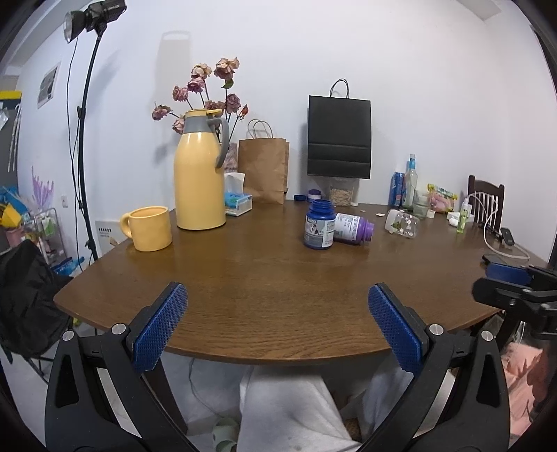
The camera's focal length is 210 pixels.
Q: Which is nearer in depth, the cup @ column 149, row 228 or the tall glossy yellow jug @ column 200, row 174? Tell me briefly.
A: The cup is nearer.
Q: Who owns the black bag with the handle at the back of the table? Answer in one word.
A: Unknown
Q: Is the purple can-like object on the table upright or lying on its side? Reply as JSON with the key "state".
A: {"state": "lying on its side"}
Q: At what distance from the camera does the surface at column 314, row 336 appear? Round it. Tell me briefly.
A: The depth is 22 centimetres.
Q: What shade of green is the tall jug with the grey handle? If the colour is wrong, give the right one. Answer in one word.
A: Yellow
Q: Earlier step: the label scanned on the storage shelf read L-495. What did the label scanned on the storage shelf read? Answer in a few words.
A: It read L-495
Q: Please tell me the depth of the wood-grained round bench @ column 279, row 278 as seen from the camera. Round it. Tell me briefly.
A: Close to 34 centimetres.
